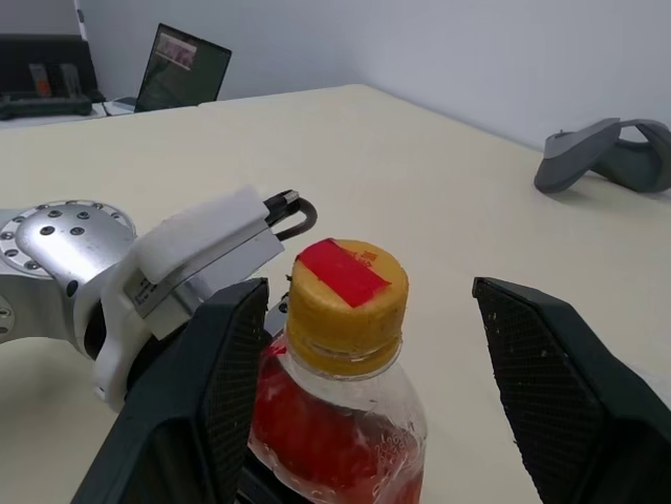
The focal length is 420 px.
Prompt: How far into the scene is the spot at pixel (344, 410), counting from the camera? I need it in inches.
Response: approximately 4.1 in

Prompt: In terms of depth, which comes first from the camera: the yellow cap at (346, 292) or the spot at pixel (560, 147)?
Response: the yellow cap at (346, 292)

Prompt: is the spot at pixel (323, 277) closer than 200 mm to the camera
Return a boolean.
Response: true

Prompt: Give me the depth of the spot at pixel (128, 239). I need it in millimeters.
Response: approximately 193 mm

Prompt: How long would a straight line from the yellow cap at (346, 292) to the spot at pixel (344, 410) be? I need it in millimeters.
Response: approximately 34 mm

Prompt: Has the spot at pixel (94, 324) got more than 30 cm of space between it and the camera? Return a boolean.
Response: false

